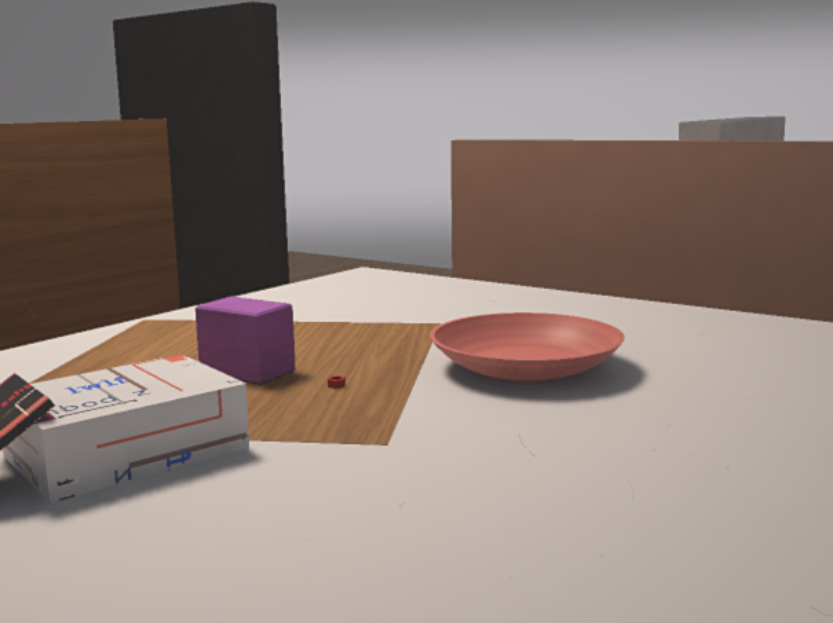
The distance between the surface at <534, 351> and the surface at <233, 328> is 19.4 cm.
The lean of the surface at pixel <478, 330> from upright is 46 deg.
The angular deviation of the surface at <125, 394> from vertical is 90 deg.
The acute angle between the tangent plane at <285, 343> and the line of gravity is 0 deg.
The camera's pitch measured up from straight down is 77 deg.
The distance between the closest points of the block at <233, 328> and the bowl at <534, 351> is 8.4 cm.
